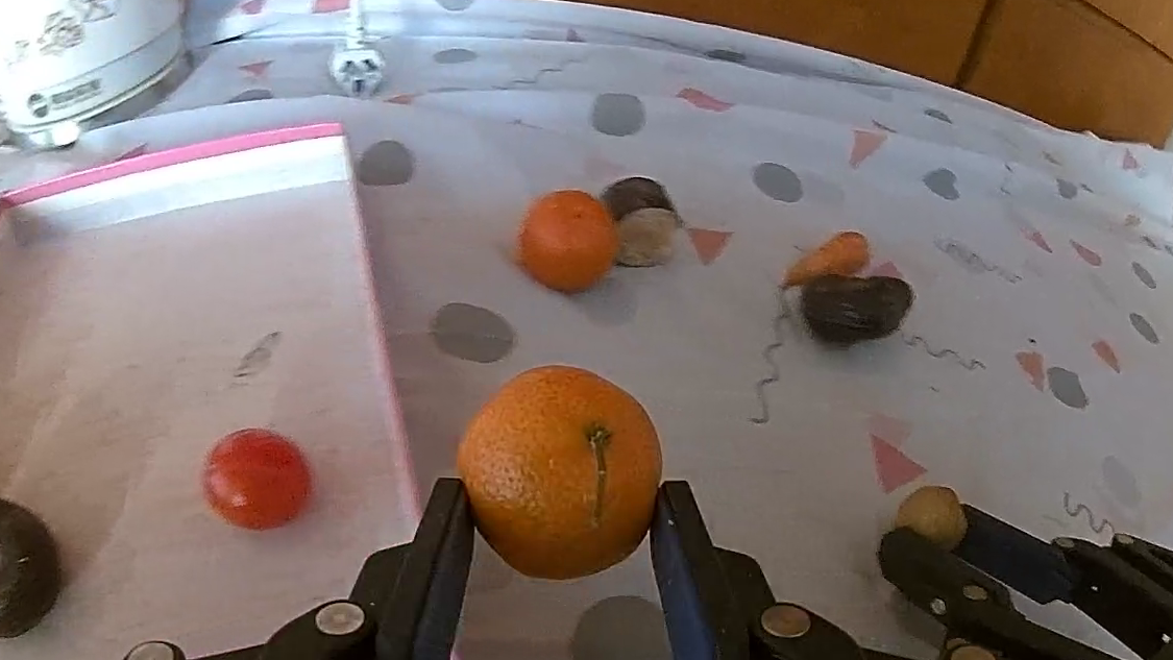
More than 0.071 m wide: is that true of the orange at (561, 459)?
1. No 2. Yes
1
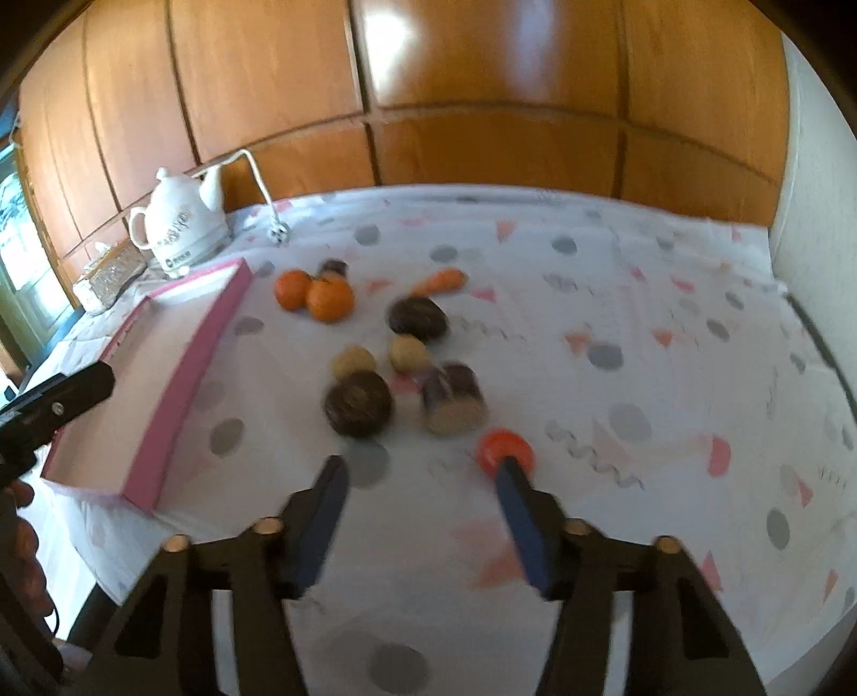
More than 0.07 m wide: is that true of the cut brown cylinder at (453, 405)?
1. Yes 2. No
2
